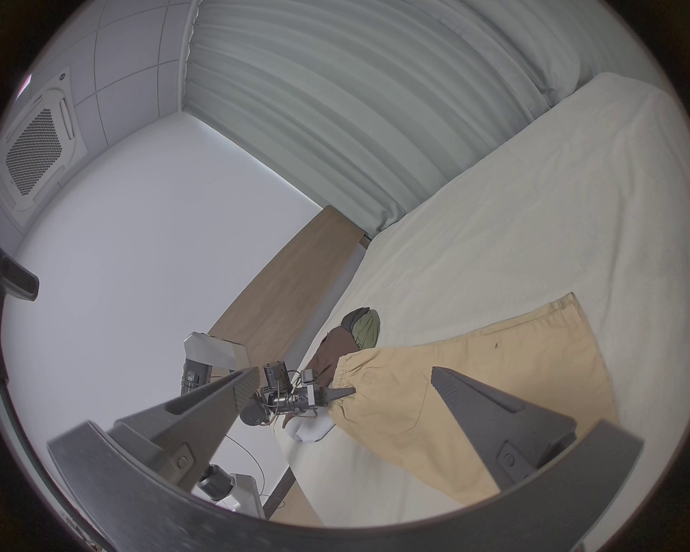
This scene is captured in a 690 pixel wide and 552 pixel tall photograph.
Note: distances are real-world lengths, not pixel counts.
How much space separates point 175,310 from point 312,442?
961 millimetres

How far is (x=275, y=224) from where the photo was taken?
1274 millimetres

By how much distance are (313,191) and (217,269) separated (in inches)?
36.10

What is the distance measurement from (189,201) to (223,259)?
0.540 m

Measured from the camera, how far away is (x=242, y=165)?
4.276 feet

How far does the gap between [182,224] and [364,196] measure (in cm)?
127.1

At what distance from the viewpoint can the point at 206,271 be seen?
0.949 m

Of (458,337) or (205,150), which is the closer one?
(458,337)

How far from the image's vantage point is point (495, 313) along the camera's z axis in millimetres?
279

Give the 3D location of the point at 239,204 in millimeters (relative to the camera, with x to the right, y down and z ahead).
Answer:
(-757, -520, 1191)

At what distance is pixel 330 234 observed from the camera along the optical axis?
1.373m

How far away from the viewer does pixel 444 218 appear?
2.315ft

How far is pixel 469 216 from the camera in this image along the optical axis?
0.549 meters

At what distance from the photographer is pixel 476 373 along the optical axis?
0.729 feet

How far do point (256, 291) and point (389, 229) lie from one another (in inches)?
38.48

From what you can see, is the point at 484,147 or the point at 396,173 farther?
the point at 396,173

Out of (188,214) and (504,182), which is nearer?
(504,182)

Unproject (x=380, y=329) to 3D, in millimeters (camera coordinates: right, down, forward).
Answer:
(115, 168, 577)

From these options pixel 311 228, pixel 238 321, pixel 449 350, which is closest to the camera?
pixel 449 350

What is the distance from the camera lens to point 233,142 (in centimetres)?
132.4

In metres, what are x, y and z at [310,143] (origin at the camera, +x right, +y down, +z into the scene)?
(-0.239, -0.937, 1.138)

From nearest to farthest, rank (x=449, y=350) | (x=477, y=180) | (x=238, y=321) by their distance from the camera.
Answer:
(x=449, y=350) < (x=477, y=180) < (x=238, y=321)

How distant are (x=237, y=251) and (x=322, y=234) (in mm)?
600
